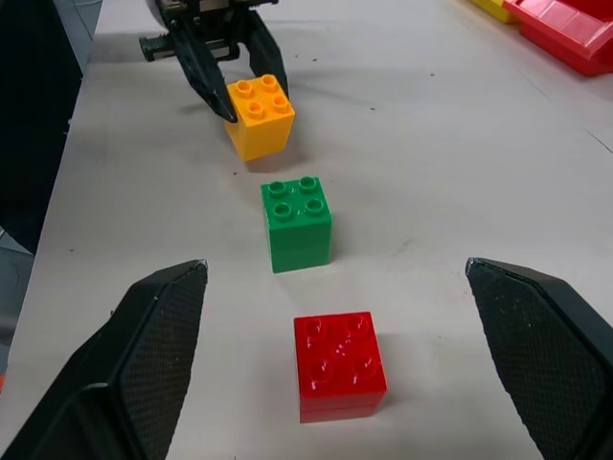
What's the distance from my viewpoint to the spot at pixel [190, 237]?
The depth is 20.8 cm.

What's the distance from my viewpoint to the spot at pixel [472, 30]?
The depth is 38.6 cm.

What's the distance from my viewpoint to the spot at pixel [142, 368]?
The depth is 6.3 cm.

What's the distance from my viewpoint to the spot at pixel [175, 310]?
The depth is 7.8 cm.

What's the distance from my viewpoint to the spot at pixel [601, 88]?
The depth is 32.2 cm.

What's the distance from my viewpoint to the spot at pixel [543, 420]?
The depth is 7.1 cm.

